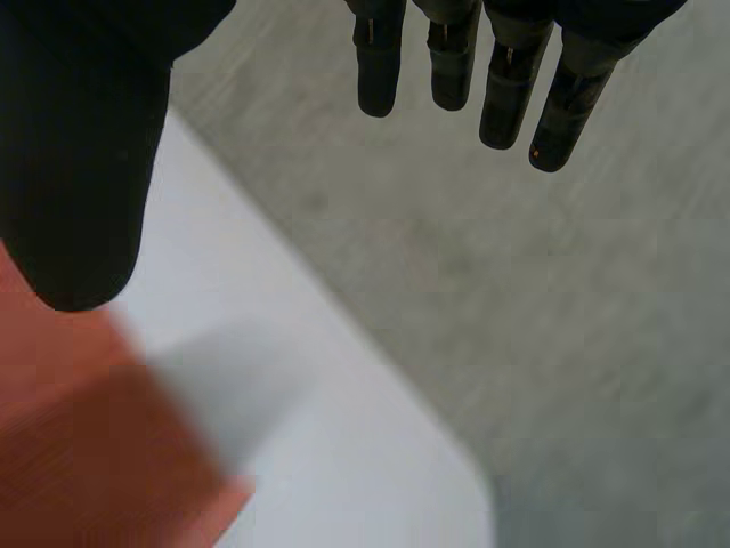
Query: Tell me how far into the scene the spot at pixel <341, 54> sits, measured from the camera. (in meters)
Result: The depth is 0.552 m.
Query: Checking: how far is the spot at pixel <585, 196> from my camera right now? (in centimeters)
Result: I'd estimate 51.9 cm.
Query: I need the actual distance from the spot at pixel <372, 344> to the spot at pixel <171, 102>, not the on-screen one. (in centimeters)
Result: That's roughly 42.7 cm.
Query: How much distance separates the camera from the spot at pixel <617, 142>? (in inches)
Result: I'd estimate 19.8 in.
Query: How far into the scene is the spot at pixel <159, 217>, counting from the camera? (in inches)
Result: I'd estimate 18.0 in.
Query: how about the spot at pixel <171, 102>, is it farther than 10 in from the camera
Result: Yes.
